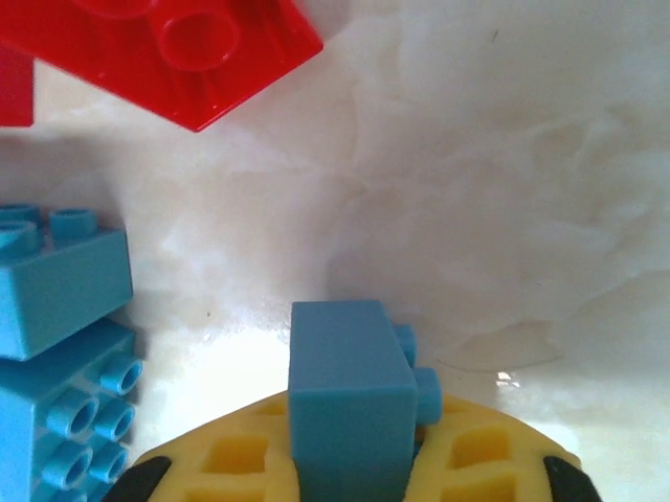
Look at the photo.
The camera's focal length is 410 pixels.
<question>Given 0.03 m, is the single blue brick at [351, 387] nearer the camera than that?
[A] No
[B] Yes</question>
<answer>A</answer>
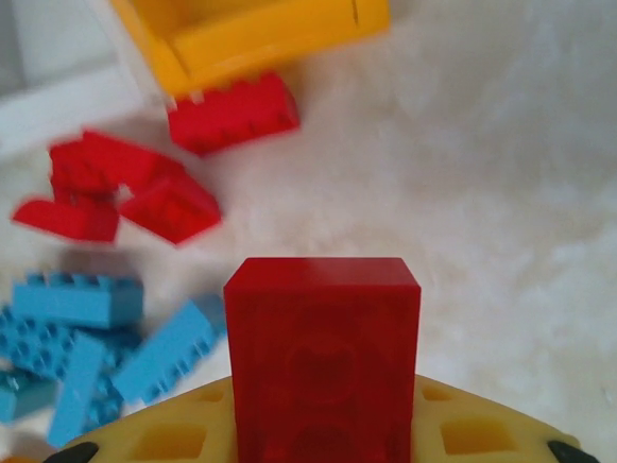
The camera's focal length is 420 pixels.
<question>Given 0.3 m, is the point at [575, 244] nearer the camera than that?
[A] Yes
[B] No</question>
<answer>A</answer>
